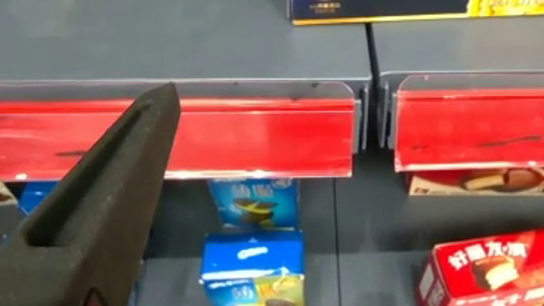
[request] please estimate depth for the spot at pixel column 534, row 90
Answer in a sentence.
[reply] Along the camera's viewing axis, the spot at pixel column 534, row 90 is 20.2 centimeters out.
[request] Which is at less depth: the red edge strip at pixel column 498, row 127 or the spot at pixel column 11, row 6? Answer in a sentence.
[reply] Measured from the camera, the closer of the red edge strip at pixel column 498, row 127 and the spot at pixel column 11, row 6 is the red edge strip at pixel column 498, row 127.
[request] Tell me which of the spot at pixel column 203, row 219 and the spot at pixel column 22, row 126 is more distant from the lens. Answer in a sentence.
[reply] Between the spot at pixel column 203, row 219 and the spot at pixel column 22, row 126, the one lying at greater depth is the spot at pixel column 203, row 219.
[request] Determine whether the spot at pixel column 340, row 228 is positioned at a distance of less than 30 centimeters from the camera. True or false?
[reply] false
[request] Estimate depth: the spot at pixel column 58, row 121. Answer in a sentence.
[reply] In this image, the depth of the spot at pixel column 58, row 121 is roughly 22.5 centimeters.
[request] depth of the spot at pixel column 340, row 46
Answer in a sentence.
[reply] The camera is separated from the spot at pixel column 340, row 46 by 22.7 centimeters.
